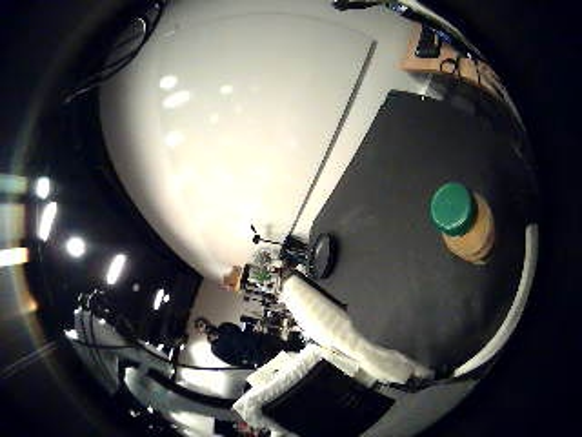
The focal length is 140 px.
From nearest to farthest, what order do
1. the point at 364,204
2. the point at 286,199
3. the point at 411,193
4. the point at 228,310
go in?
the point at 411,193 < the point at 364,204 < the point at 286,199 < the point at 228,310

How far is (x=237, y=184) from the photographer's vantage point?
3.623 ft

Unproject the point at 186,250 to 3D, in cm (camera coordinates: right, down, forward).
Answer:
(-243.8, 80.8, 273.9)

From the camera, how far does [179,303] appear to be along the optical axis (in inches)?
132.44

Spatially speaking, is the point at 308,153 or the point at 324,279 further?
the point at 308,153

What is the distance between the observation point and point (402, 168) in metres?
0.351

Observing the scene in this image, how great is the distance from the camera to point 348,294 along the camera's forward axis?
449mm

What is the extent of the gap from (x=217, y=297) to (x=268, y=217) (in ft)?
16.823

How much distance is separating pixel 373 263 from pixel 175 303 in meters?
5.565

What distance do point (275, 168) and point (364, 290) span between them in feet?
2.824

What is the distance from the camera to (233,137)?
804 mm

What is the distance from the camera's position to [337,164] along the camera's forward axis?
0.839 metres

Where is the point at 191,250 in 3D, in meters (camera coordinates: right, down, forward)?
(-2.178, 0.761, 2.630)

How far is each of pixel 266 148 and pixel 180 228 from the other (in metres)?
2.080

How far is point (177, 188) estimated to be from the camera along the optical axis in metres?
1.247

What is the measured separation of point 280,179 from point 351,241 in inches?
26.21

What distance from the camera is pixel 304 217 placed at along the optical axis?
126.3cm

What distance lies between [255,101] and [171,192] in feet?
4.676

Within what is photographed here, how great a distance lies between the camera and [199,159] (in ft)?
3.147

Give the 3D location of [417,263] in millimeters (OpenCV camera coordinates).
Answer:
(279, 105, 234)

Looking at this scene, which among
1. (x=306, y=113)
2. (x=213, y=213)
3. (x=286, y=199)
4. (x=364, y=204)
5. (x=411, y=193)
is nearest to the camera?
(x=411, y=193)

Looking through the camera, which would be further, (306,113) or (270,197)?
(270,197)

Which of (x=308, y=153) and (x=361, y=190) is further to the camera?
(x=308, y=153)
